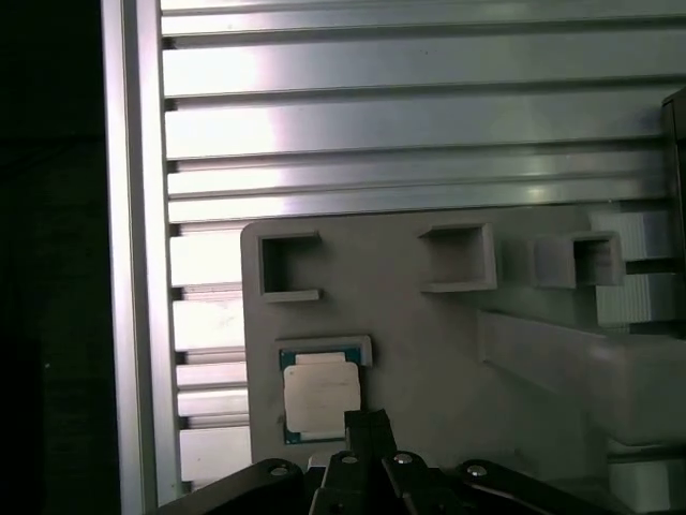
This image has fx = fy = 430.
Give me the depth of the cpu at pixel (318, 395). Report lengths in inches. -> 9.5 inches.
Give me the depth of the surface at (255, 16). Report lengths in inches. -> 10.7 inches.
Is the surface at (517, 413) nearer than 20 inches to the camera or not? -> Yes.
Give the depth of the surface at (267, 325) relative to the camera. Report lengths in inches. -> 10.2 inches.
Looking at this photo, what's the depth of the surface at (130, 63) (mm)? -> 267 millimetres.
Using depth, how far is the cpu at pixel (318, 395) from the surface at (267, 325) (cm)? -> 5.2 centimetres.
